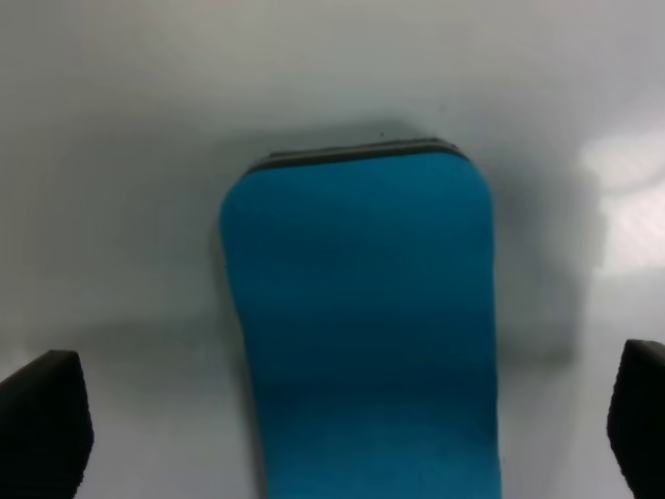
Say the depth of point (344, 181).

12.3 cm

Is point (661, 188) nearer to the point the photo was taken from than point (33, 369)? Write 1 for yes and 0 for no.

0

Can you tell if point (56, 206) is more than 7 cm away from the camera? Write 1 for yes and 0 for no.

1

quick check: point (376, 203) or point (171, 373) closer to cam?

point (376, 203)

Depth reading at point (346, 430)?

14.0 cm

